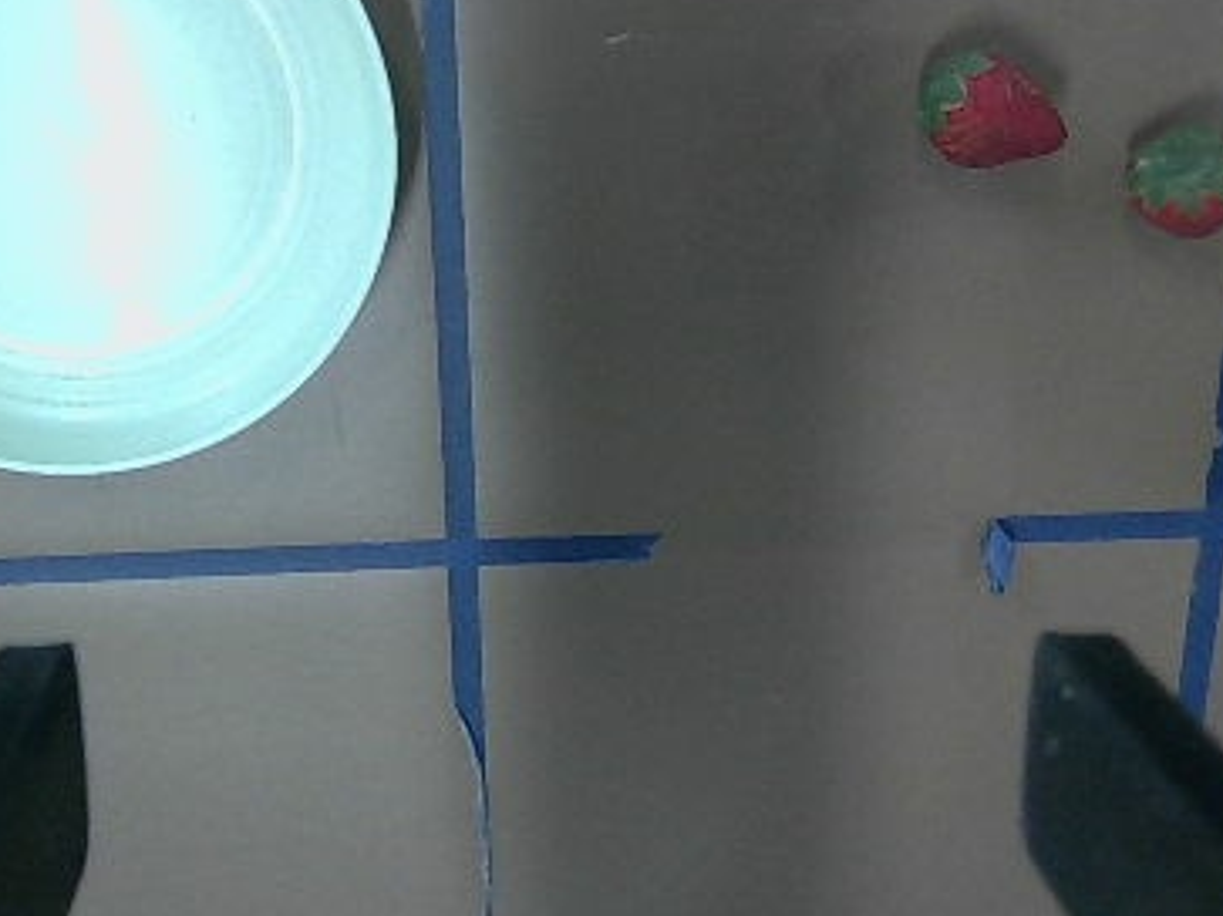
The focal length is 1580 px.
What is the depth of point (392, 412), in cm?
48.9
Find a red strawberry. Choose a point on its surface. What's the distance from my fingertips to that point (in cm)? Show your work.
Where the fingertips would meet: pixel (551, 676), depth ≈ 15.9 cm
Red strawberry: pixel (985, 112), depth ≈ 42.5 cm
Forward = object depth - fingertip depth = 42.5 - 15.9 = 26.6 cm
Right of the fingertips ≈ 13.6 cm
Down from the fingertips ≈ -8.7 cm
Distance = sqrt(forward^2 + right^2 + down^2) = sqrt(26.6^2 + 13.6^2 + (-8.7)^2) = 31.1 cm
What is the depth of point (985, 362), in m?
0.481
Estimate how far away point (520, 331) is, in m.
0.479
